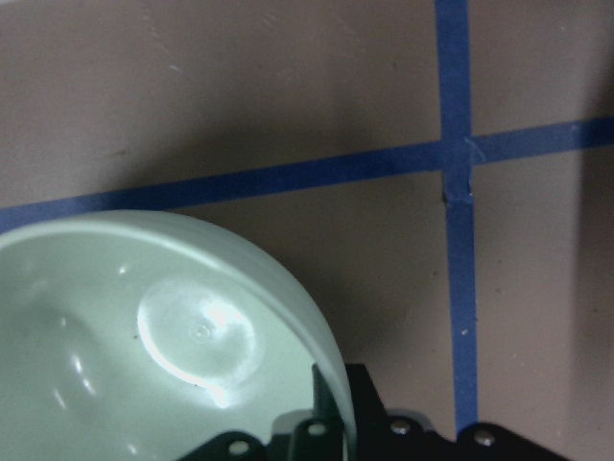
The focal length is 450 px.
Let me know the depth of point (2, 320).
Answer: about 5.8 in
Does the camera see point (4, 166) at a greater distance than point (394, 387)? Return a boolean.
Answer: false
Who's farther from the camera here, point (112, 329) or point (275, 304)?
Answer: point (112, 329)
Compare the depth of point (548, 403) and point (34, 250). Which is farther?
Answer: point (548, 403)
Compute the norm of the vector from point (34, 250) to point (112, 329).
Answer: about 2.0 in
